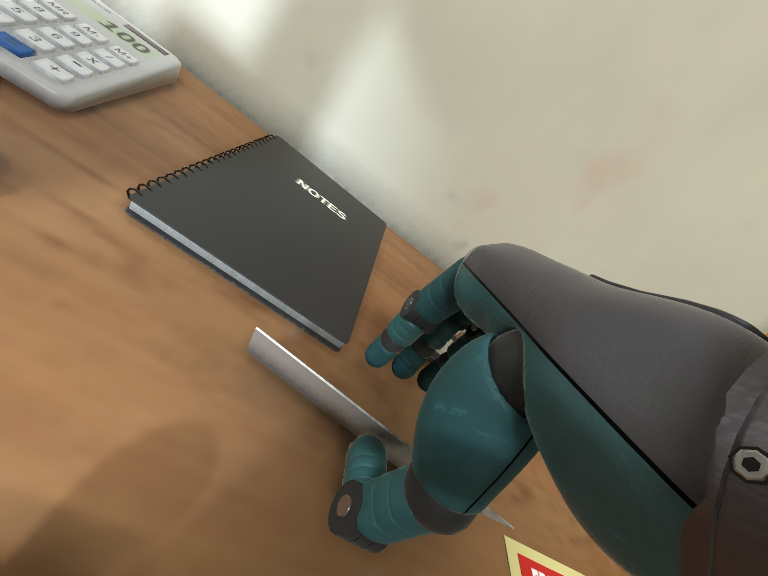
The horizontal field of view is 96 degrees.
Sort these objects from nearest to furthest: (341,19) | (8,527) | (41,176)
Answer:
1. (8,527)
2. (41,176)
3. (341,19)

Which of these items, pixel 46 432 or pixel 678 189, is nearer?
pixel 46 432

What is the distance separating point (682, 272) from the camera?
442mm

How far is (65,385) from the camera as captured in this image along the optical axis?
12.7cm

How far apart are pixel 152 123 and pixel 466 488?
1.028 feet

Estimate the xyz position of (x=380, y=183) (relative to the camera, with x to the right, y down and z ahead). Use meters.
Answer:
(-0.004, -0.125, 0.412)

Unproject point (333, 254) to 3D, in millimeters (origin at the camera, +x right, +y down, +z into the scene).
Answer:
(-41, -27, 281)

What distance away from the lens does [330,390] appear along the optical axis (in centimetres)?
12.9

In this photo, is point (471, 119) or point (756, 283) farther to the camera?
point (756, 283)

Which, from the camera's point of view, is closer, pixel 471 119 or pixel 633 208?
pixel 471 119

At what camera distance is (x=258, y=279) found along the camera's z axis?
0.209m

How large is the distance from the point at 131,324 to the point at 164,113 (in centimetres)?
20.7

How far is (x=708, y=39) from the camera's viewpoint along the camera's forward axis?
312mm

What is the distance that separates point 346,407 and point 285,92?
354 mm

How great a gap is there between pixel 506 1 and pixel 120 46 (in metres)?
0.325

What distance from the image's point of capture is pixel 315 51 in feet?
1.127

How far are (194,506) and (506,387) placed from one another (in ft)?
0.414

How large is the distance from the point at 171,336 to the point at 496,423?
154 millimetres

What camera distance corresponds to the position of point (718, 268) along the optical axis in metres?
0.435

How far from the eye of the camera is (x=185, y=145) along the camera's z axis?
268 mm

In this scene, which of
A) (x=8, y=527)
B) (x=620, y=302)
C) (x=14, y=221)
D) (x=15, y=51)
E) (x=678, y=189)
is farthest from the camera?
(x=678, y=189)

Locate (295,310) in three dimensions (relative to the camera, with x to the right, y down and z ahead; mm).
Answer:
(-55, 14, 212)

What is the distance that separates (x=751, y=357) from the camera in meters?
0.051
